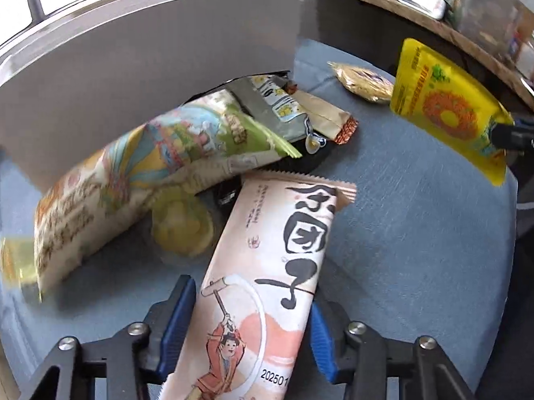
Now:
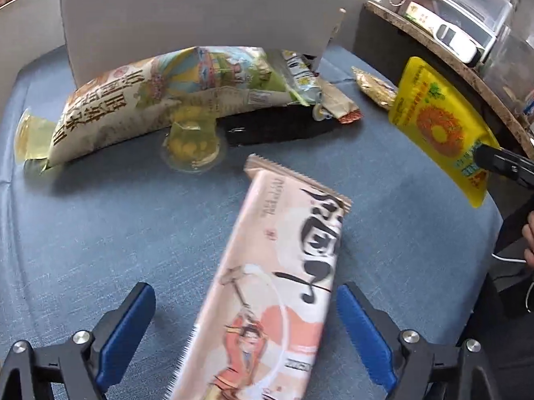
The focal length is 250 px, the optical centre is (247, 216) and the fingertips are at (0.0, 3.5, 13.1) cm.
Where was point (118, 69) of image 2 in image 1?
[71, 175]
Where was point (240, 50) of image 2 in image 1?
[201, 108]
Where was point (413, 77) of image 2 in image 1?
[411, 62]
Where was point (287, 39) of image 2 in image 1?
[252, 56]
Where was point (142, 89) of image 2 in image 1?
[104, 195]
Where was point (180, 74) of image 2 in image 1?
[140, 162]
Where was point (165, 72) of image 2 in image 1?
[122, 167]
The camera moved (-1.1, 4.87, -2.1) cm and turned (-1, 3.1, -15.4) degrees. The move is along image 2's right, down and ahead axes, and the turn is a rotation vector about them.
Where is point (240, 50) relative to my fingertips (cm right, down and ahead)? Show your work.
Match in image 1: (201, 108)
Lens distortion: too large to triangulate
Depth ≈ 16.0 cm
Right of the camera ≈ -0.5 cm
Down from the camera ≈ -12.7 cm
From the fingertips = (right, down, depth) - fingertips = (-0.5, -12.7, 16.0) - (0.0, 3.5, 13.1) = (-0.5, -16.2, 2.9) cm
Would closing now pinch that exact spot? no
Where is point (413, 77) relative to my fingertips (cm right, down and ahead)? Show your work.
Match in image 1: (411, 62)
Lens distortion: too large to triangulate
Depth ≈ 14.7 cm
Right of the camera ≈ 13.6 cm
Down from the camera ≈ -11.4 cm
From the fingertips = (right, down, depth) - fingertips = (13.6, -11.4, 14.7) - (0.0, 3.5, 13.1) = (13.6, -14.9, 1.6) cm
Would closing now pinch that exact spot? no
